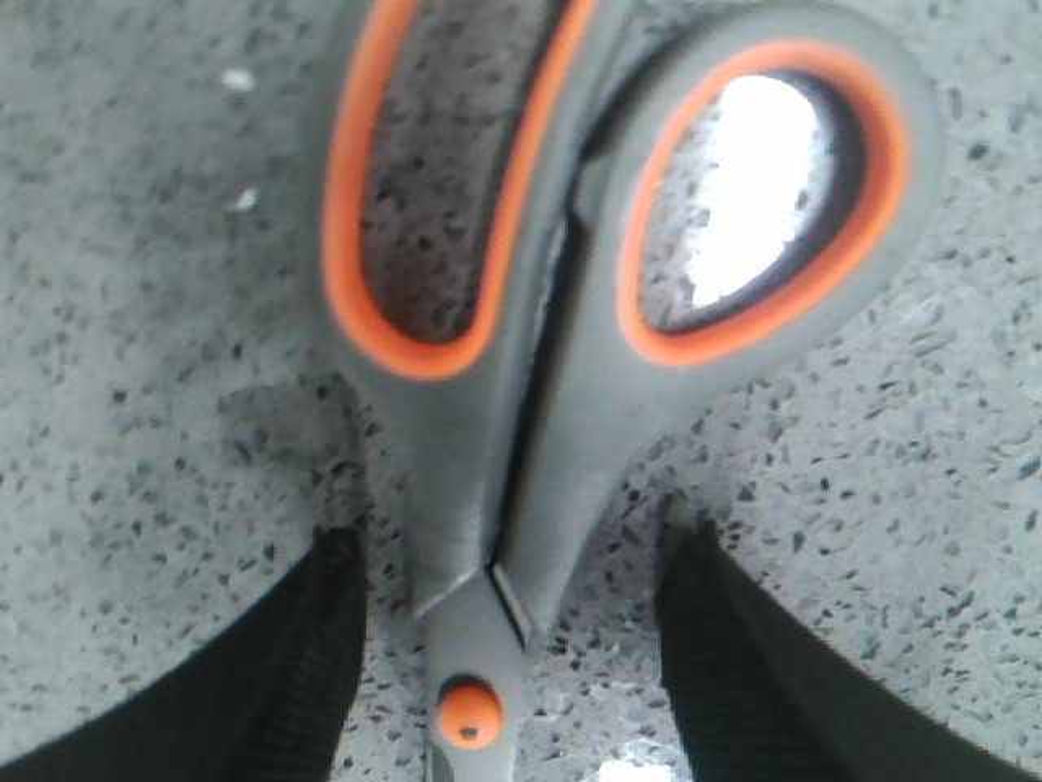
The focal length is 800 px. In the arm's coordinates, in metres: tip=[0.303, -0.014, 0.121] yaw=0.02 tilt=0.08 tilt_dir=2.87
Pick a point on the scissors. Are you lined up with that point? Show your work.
Scissors: pixel (536, 406)
Where the gripper would land: (521, 562)
Offset right in the picture ≈ 0.000 m
Offset up in the picture ≈ 0.025 m
Picture right, in the arm's axes = (cos(yaw), sin(yaw)) = (cos(0.02), sin(0.02)) = (1.000, 0.020)
Picture up, in the arm's axes = (-sin(yaw), cos(yaw)) = (-0.020, 1.000)
Move = offset right × picture right + offset up × picture up = 0.000 × (1.000, 0.020) + 0.025 × (-0.020, 1.000) = (-0.001, 0.025) m
Target = tip + move = (0.303, -0.014) + (-0.001, 0.025) = (0.302, 0.011) m
Length of the move = √((-0.001)² + 0.025²) = 0.025 m
Lined up (within 0.02 m)? 0.025 ≥ 0.02, so no
